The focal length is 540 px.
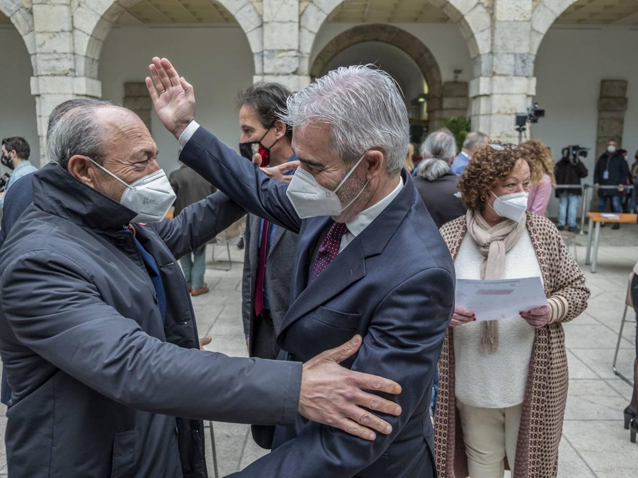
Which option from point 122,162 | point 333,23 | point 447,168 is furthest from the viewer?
point 333,23

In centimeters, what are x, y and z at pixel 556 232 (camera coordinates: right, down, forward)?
(108, -3, 245)

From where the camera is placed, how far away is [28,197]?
2.94 metres

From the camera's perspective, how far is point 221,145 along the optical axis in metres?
1.94

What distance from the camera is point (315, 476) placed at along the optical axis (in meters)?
1.19

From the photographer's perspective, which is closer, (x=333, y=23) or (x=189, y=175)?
(x=189, y=175)

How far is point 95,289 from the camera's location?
1286 millimetres

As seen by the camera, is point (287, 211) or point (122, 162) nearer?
point (122, 162)

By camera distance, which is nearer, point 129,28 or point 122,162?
point 122,162

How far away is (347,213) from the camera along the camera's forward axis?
4.77 feet

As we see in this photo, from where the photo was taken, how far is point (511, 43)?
917cm

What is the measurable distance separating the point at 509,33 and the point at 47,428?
961 cm

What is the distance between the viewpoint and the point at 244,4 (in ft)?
30.0

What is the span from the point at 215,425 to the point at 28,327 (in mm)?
2773

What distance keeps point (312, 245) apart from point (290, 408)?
0.59 m

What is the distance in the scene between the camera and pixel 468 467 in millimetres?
2555

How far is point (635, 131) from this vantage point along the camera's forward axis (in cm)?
1380

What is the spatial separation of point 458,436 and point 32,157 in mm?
13693

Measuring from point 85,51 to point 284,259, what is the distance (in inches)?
336

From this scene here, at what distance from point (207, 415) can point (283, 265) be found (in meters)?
1.38

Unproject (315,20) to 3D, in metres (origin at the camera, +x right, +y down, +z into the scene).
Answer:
(-0.07, -3.72, 9.20)

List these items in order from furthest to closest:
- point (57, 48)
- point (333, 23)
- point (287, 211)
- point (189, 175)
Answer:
point (333, 23)
point (57, 48)
point (189, 175)
point (287, 211)

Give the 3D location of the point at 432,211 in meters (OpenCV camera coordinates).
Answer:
(0.87, -0.21, 4.13)
